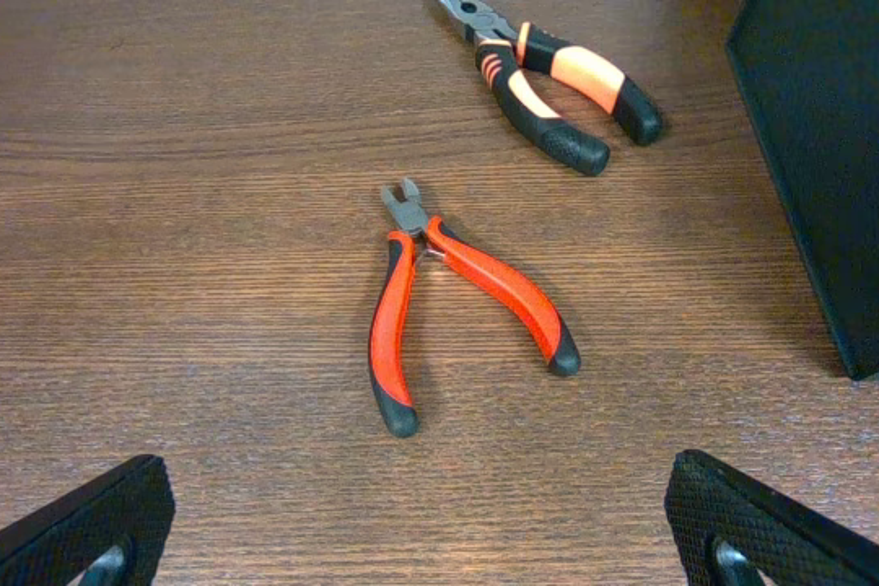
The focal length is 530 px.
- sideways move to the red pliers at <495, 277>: 1 inch to the right.
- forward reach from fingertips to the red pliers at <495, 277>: 4 inches.
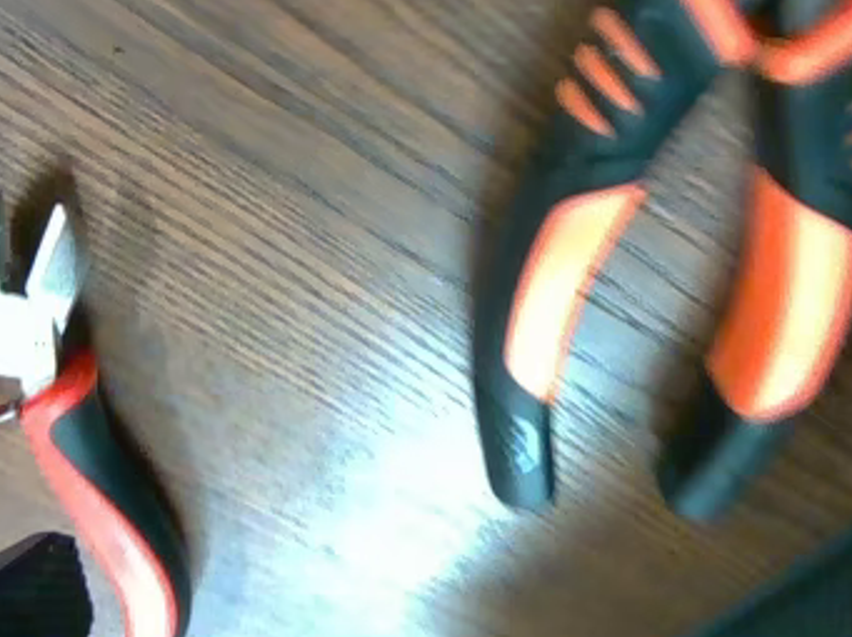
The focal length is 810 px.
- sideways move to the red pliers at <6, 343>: 3 inches to the left.
